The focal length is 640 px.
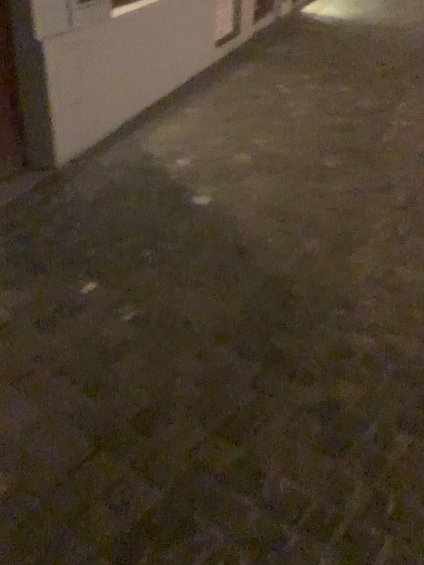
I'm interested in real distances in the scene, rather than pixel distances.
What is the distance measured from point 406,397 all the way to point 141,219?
1407 millimetres

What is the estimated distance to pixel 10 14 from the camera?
2.84 metres

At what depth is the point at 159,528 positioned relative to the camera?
4.92ft

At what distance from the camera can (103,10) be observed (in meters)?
3.32

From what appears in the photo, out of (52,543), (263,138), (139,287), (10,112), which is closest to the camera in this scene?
(52,543)

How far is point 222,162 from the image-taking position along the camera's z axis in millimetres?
3424

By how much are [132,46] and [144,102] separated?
409 millimetres

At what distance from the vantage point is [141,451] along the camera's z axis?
1.69 meters

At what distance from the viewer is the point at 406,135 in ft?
13.2

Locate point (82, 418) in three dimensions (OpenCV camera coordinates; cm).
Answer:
(-36, 37, 177)

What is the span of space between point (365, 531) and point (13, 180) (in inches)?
89.6

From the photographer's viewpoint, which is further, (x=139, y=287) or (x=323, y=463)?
(x=139, y=287)

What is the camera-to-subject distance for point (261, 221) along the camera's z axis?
285cm

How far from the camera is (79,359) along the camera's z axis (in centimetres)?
199

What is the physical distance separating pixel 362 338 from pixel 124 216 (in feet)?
3.98

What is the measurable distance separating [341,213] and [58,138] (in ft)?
4.84

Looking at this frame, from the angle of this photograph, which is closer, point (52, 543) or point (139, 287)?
point (52, 543)

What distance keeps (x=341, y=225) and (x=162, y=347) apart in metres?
1.19

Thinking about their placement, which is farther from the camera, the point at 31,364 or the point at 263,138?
the point at 263,138

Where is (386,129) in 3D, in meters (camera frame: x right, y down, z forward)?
(1.13, -0.99, 4.10)

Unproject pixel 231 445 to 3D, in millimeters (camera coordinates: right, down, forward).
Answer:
(52, 433, 1722)

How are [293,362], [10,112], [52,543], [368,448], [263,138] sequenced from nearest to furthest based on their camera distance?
1. [52,543]
2. [368,448]
3. [293,362]
4. [10,112]
5. [263,138]

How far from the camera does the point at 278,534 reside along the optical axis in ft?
4.91
